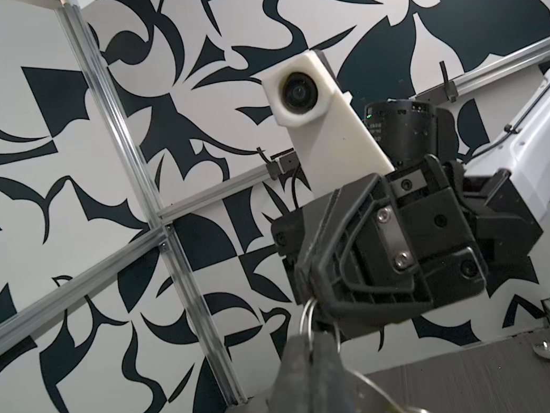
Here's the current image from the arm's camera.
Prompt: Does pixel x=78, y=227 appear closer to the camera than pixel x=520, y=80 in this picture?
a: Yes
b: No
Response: b

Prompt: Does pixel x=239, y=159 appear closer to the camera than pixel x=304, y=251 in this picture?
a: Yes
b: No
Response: b

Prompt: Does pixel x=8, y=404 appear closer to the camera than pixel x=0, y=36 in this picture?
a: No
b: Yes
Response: b

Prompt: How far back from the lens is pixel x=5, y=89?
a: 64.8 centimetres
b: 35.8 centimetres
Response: a

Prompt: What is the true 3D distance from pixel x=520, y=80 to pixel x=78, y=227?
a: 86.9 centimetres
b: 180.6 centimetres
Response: a

